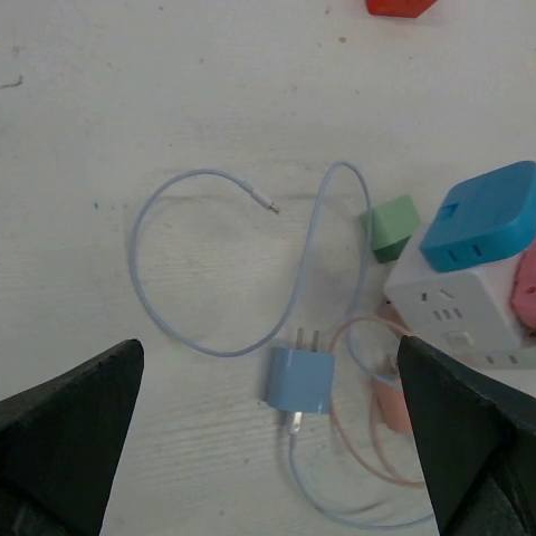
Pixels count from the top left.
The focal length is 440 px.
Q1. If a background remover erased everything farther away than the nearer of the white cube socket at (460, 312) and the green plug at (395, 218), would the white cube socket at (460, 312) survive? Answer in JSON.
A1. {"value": "yes"}

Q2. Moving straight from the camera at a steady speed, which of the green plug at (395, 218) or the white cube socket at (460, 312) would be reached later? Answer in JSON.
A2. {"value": "the green plug"}

